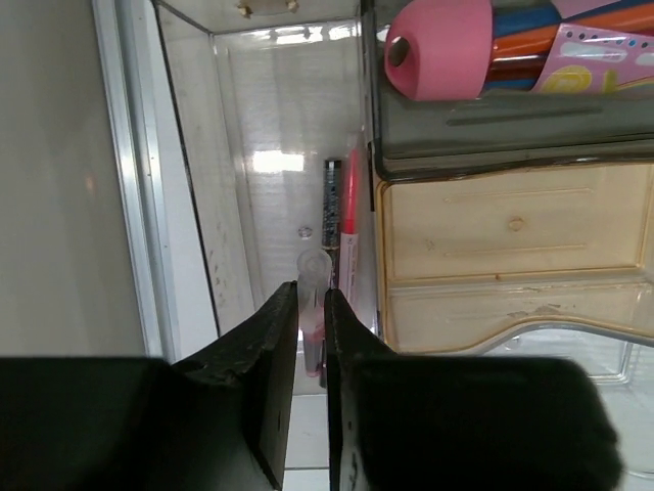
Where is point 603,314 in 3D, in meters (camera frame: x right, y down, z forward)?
(0.165, 0.039, 0.237)

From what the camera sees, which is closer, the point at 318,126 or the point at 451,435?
the point at 451,435

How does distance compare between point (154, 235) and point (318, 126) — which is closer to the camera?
point (318, 126)

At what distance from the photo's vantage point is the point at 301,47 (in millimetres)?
204

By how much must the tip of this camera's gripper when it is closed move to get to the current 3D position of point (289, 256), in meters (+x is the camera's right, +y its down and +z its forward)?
(-0.016, -0.013, 0.089)

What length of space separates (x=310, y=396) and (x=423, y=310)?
0.10 meters

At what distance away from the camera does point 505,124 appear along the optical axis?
207mm

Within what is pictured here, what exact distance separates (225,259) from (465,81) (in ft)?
0.50

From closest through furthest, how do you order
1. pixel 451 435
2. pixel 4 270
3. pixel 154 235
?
pixel 451 435 → pixel 4 270 → pixel 154 235

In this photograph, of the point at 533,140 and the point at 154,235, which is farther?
the point at 154,235

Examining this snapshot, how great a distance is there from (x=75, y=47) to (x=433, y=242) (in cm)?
22.9

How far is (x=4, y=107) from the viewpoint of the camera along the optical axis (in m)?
0.19

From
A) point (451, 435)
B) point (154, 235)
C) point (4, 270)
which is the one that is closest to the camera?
point (451, 435)

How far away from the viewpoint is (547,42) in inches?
6.22

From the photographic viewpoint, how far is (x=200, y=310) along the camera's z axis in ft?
0.83

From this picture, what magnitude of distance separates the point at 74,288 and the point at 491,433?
0.27 meters

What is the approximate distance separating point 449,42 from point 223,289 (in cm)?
17.5

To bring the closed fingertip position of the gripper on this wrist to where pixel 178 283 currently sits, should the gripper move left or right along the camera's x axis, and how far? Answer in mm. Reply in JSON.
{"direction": "left", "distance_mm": 86}

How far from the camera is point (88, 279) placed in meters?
0.25

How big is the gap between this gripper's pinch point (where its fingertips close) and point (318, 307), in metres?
0.007

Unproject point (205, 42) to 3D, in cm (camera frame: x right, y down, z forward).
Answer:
(-6.2, -10.5, 20.3)

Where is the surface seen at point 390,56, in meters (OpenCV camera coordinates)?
(0.028, -0.085, 0.177)

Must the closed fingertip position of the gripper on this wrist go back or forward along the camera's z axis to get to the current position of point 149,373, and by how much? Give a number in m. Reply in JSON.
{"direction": "back", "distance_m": 0.113}

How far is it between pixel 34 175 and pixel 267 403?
0.20 meters

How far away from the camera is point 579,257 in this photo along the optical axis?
0.23 metres

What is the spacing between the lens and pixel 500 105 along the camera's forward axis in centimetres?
20.4

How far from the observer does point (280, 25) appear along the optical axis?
0.20 metres
